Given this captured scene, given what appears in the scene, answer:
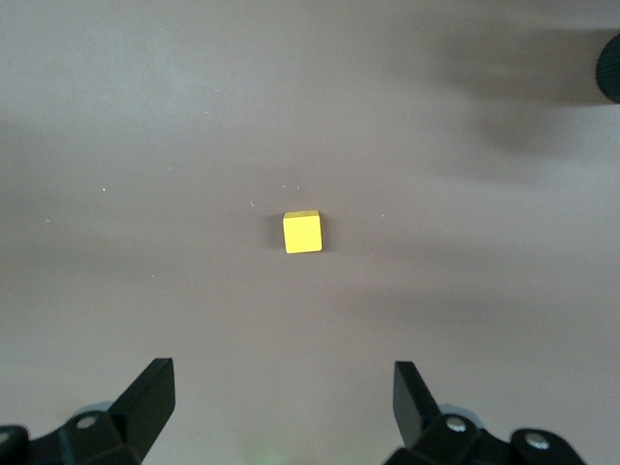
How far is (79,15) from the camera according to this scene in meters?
0.493

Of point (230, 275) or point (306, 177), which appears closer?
point (306, 177)

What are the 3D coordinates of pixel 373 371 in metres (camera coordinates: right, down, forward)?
(0.100, 0.225, 0.613)

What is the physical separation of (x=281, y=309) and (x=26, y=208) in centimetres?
41.1

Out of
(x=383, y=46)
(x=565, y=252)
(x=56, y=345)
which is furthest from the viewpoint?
(x=56, y=345)

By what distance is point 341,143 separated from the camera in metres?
0.530

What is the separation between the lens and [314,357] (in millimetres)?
608

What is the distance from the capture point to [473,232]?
1.828ft

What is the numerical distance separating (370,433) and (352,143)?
48.6cm

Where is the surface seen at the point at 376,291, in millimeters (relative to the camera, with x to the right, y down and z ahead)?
(99, 88, 581)

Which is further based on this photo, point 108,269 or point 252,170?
point 108,269

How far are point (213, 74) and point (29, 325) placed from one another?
19.48 inches

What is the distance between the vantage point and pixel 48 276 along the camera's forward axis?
58.0 centimetres

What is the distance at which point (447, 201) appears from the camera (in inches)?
21.54

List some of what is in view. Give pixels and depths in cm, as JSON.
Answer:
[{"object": "block", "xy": [302, 232], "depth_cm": 50.9}]

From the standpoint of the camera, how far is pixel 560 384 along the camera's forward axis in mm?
614

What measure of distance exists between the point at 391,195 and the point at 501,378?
360 mm

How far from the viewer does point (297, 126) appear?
525mm
